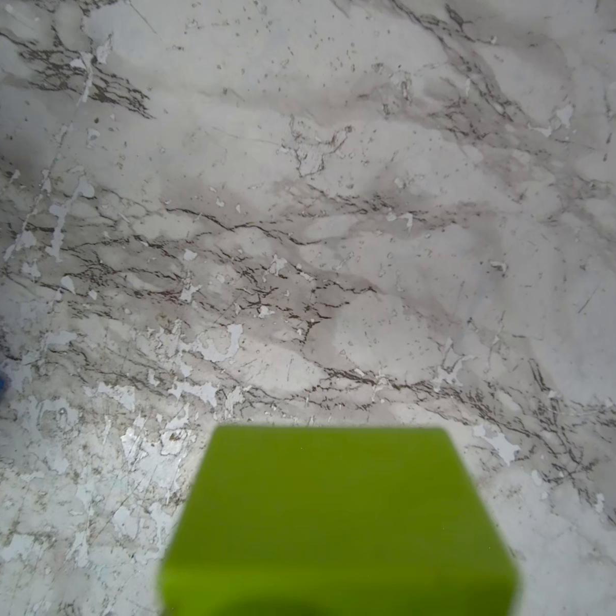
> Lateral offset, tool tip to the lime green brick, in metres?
0.01 m right
